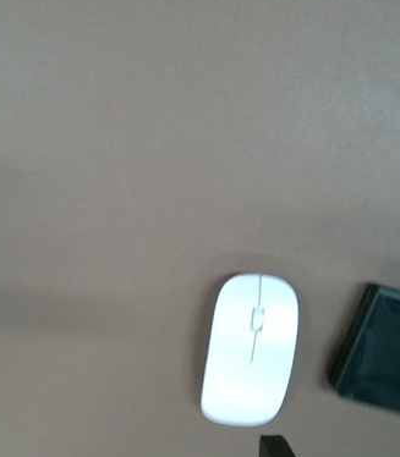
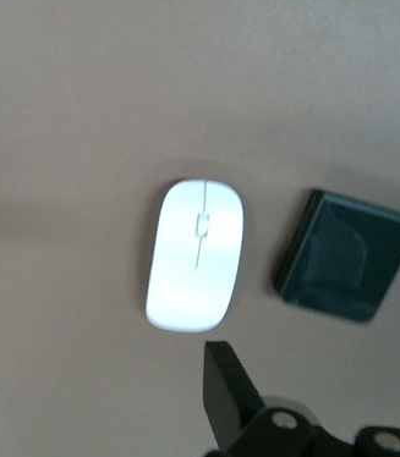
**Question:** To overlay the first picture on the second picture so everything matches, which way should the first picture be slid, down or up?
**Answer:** up

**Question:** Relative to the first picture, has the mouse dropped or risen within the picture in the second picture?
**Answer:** risen

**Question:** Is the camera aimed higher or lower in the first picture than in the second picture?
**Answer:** higher

